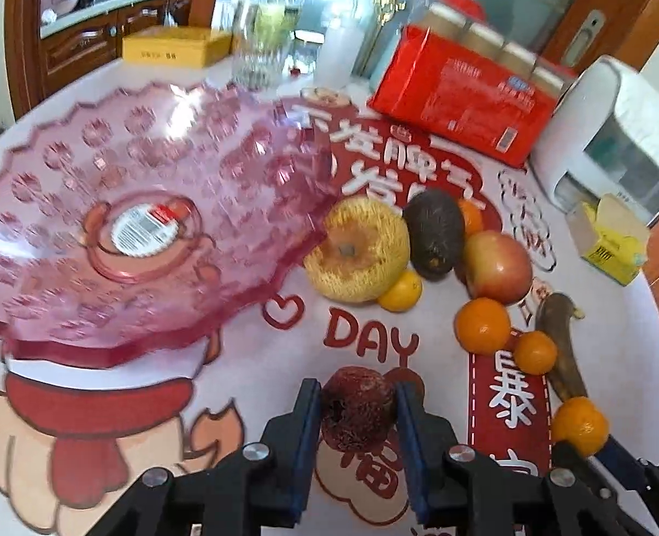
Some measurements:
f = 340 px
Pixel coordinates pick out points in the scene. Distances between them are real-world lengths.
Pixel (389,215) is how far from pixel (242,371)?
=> 13.3cm or so.
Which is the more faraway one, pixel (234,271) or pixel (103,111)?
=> Pixel (103,111), I'd say.
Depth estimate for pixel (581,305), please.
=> 34.1cm.
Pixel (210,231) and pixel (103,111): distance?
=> 17.1cm
